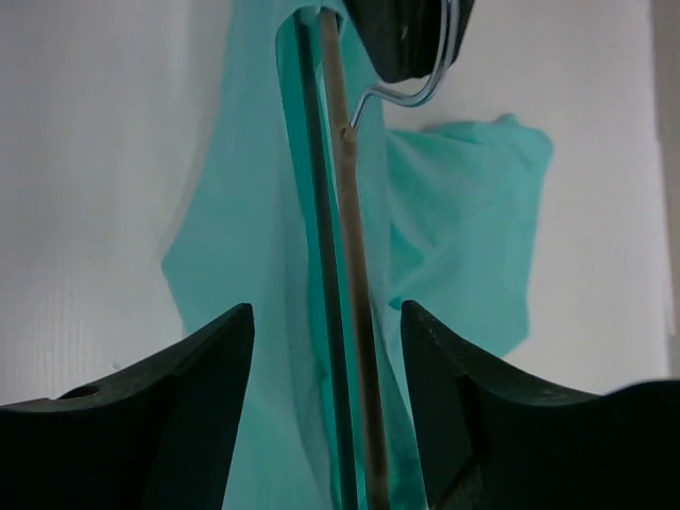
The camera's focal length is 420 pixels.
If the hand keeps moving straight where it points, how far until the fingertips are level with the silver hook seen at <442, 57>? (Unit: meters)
0.009m
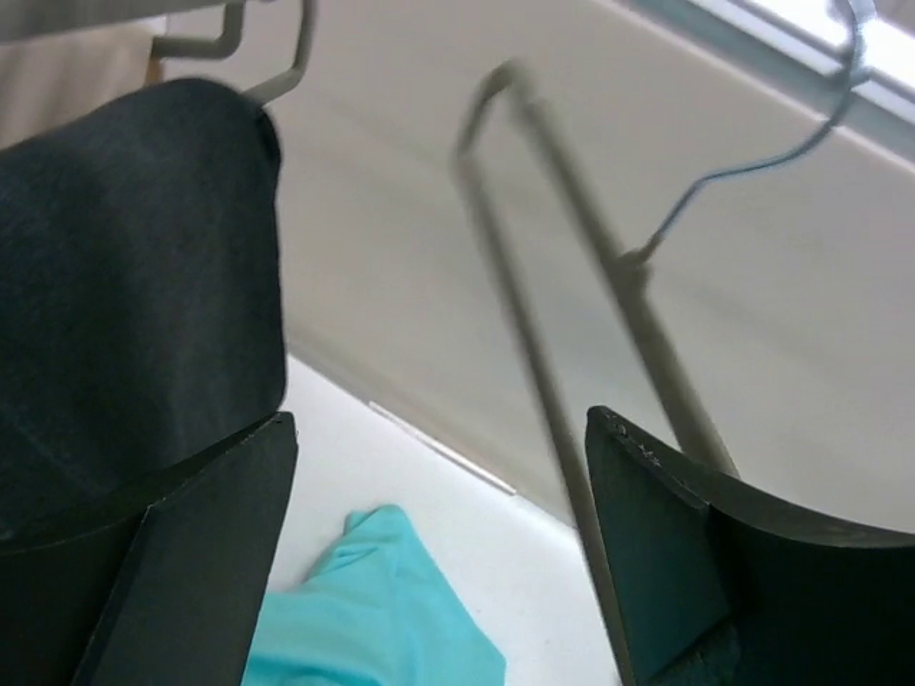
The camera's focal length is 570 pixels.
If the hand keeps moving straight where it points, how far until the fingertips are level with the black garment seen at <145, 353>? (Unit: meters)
0.067m
